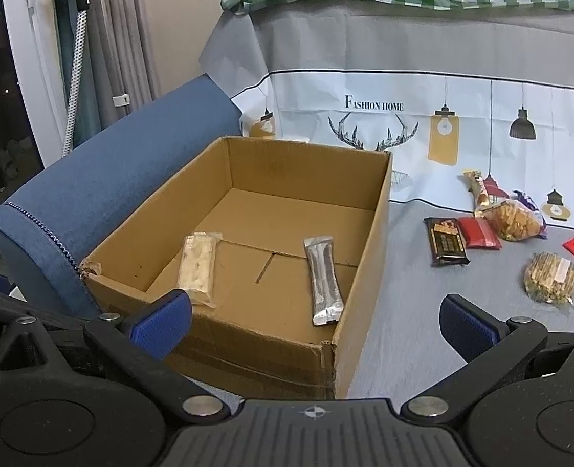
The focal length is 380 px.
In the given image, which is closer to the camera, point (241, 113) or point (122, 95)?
point (241, 113)

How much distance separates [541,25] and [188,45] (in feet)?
3.17

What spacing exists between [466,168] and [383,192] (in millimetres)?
327

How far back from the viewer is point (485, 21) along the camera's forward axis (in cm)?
60.7

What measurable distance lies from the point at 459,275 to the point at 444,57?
458 mm

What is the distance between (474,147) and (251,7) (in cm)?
55.3

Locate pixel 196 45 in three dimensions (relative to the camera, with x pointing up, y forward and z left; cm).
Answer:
(55.9, 103.6, 28.3)

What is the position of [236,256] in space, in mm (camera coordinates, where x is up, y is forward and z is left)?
(-31, 520, 70)

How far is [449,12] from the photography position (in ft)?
2.05

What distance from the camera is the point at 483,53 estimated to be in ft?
2.07

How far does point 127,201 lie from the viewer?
1.606 feet

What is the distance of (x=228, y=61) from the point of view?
2.553ft

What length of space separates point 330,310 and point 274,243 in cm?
15.7

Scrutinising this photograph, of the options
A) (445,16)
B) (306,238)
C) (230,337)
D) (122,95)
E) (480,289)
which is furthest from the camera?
(122,95)

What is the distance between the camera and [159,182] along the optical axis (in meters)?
0.55

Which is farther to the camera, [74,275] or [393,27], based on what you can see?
[393,27]

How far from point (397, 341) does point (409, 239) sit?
0.632 ft

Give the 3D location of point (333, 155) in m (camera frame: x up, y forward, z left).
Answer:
(0.113, 0.549, -0.068)

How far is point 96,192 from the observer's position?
46.3 cm

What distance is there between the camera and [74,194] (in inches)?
17.55

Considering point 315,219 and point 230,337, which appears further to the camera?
point 315,219

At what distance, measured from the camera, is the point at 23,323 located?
8.3cm

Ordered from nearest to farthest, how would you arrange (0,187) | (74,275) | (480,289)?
(74,275) → (480,289) → (0,187)
